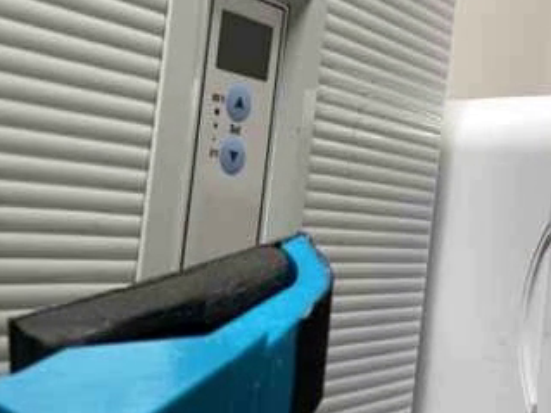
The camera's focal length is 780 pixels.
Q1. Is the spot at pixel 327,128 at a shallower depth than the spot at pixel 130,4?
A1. nope

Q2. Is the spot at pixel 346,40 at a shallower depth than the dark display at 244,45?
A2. nope

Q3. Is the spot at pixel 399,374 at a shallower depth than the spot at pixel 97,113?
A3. nope

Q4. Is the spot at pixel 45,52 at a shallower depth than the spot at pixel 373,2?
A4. yep

